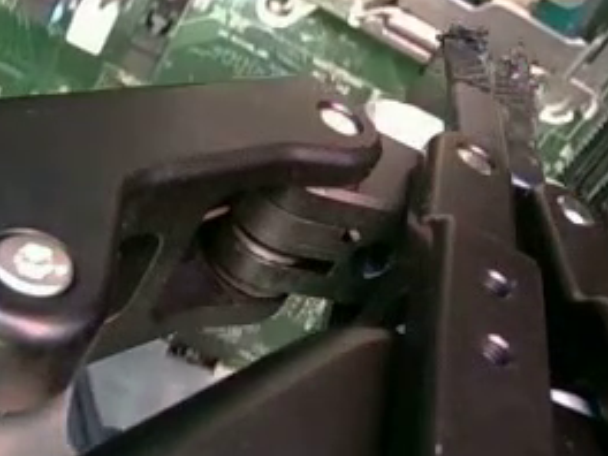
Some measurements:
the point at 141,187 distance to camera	8.8 cm.
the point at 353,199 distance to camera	11.1 cm.
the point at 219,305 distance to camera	10.9 cm.
